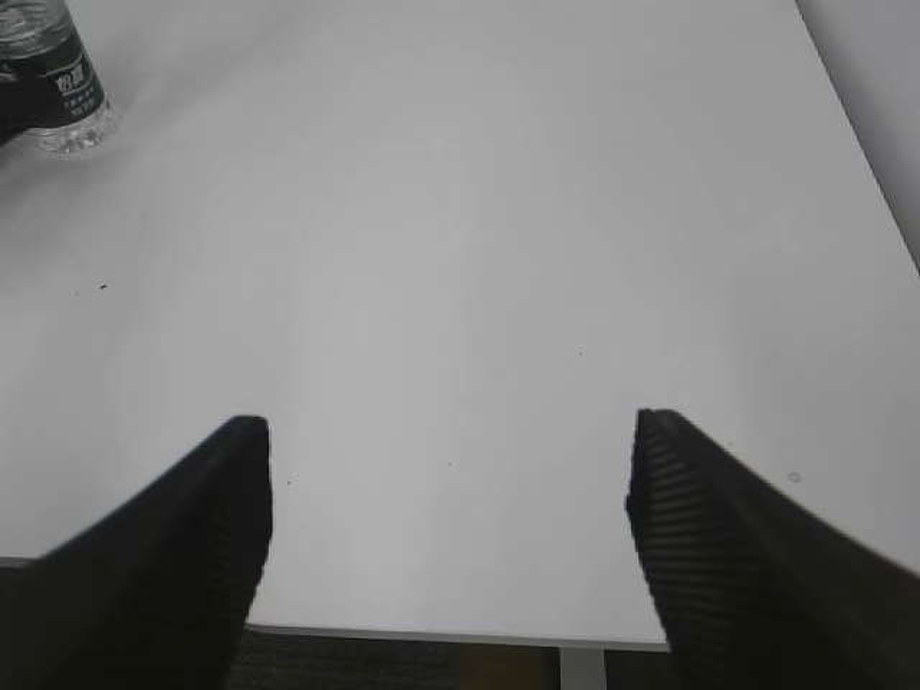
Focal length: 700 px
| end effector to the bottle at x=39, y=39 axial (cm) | 35.8 |
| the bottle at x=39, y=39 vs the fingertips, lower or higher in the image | higher |
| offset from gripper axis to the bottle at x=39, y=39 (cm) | left: 24.0; up: 5.0 |
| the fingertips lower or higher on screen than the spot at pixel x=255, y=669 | higher |
